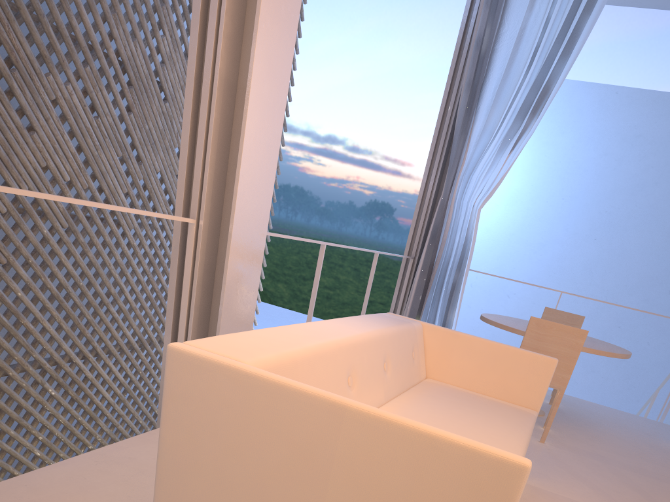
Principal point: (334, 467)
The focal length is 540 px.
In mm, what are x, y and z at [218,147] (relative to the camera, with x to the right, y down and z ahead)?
(-254, -696, 1171)

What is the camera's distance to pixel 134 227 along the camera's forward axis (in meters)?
3.22

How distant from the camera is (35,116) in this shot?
2397 mm

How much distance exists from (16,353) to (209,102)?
2.05 metres

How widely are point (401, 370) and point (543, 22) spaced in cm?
214

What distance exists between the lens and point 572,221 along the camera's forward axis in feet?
25.6

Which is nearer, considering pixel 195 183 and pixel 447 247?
pixel 195 183

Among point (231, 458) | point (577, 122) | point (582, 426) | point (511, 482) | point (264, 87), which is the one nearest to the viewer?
point (511, 482)

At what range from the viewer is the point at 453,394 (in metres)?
1.40

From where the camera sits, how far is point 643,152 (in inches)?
286

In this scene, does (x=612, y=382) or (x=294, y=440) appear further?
(x=612, y=382)

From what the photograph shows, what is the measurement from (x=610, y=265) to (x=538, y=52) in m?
6.26

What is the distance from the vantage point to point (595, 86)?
7.24 m

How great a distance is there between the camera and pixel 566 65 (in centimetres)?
239

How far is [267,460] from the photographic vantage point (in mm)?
717

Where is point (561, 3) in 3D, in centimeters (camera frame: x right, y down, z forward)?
(97, -199, 231)

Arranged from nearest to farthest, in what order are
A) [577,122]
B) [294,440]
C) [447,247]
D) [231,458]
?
[294,440] < [231,458] < [447,247] < [577,122]

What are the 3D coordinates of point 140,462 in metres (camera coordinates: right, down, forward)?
(-0.42, -0.01, 1.15)

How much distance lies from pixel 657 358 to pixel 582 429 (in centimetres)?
688

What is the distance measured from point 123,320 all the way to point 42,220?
0.87m

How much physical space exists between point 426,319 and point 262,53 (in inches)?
77.7

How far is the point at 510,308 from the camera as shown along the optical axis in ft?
27.8

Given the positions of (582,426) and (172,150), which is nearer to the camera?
(582,426)
